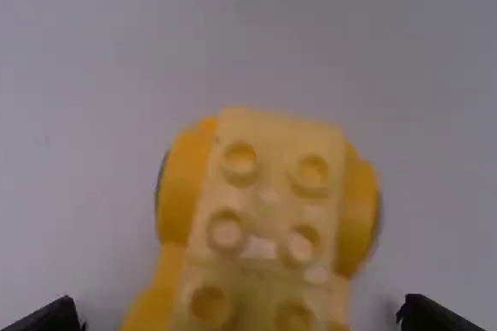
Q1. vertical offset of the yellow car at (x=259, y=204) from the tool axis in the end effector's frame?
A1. 3.7 centimeters up

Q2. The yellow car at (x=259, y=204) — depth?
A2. 7.7 centimeters

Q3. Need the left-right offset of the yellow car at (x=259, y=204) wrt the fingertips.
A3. 0.4 centimeters right

